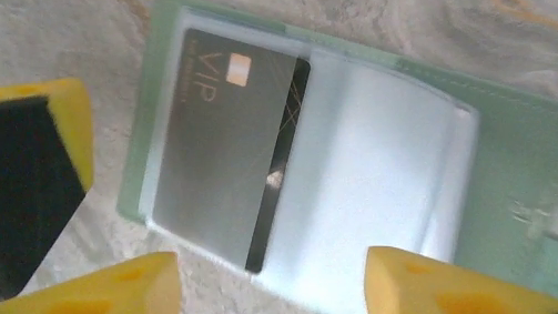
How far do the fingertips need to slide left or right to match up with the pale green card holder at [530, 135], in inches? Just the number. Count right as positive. 3
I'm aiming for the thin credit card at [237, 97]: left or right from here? left
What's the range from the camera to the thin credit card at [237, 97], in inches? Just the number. 7
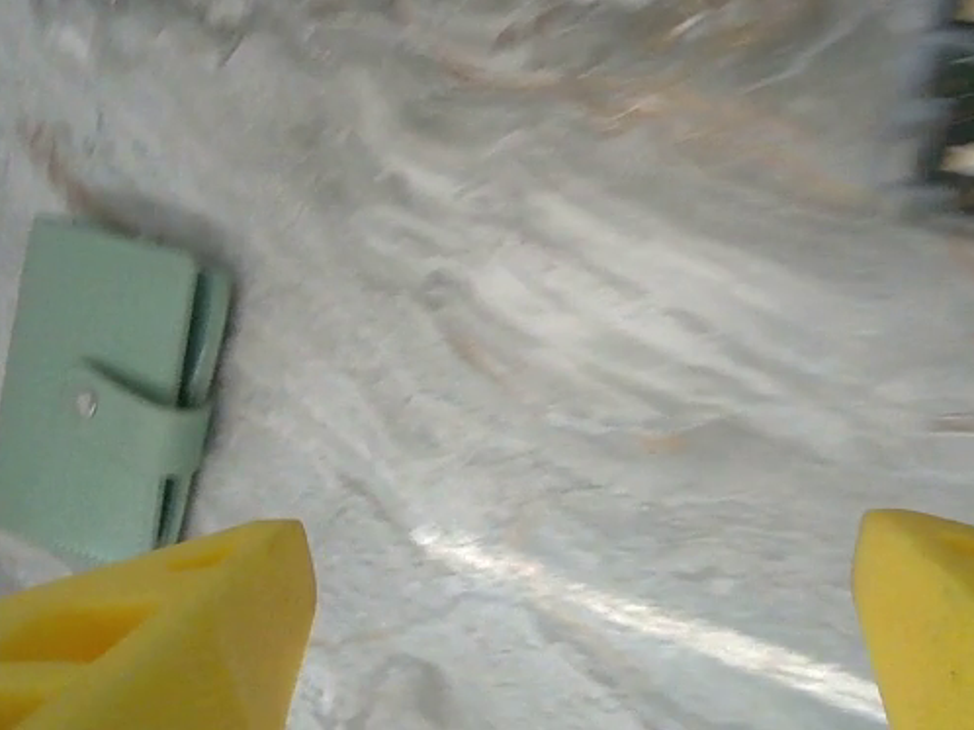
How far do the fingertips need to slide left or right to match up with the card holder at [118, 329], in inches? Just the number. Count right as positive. -6
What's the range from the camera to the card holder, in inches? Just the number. 9
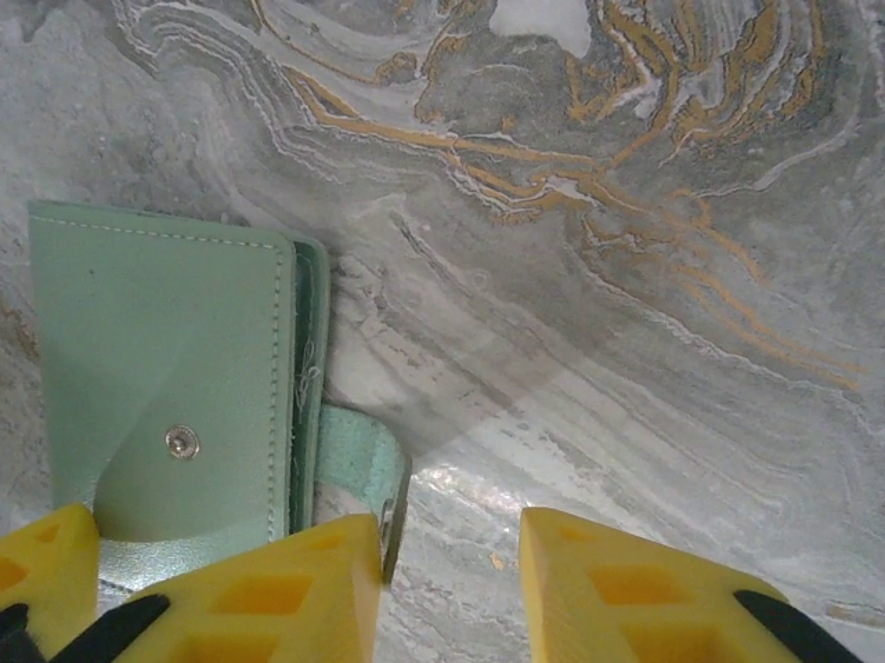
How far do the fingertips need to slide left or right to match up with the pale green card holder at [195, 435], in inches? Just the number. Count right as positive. -2
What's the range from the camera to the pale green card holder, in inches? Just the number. 5
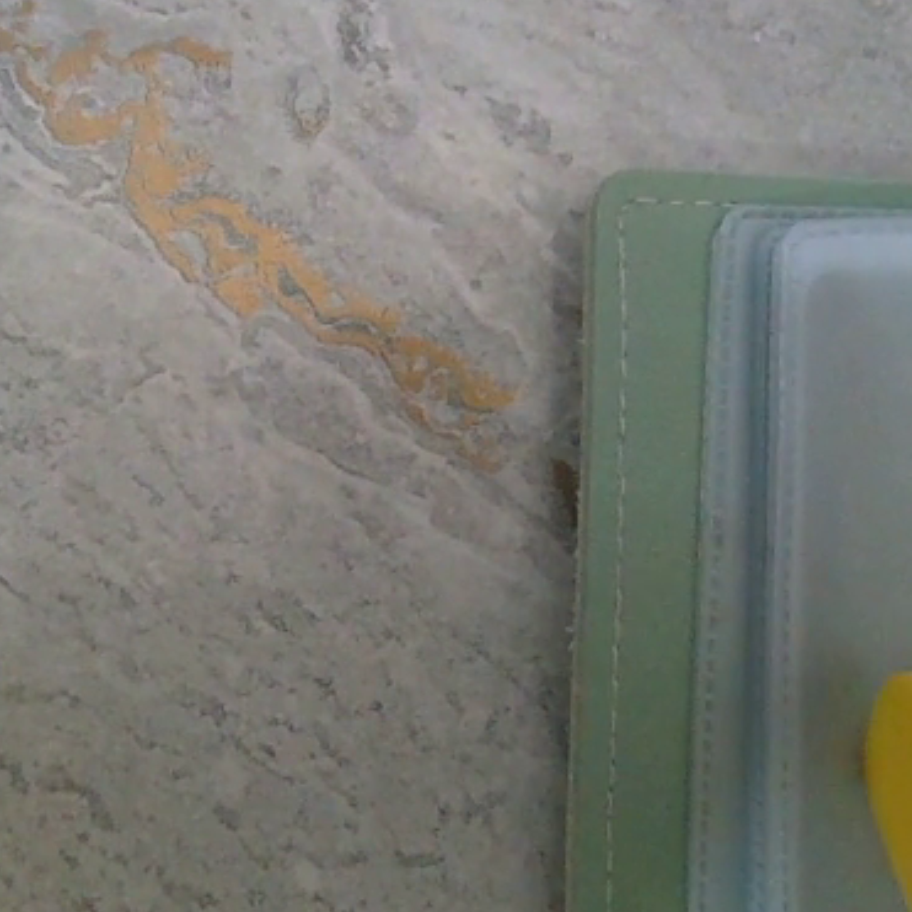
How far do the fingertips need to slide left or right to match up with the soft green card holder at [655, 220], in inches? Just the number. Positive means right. 1
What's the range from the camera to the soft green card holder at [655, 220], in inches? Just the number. 4
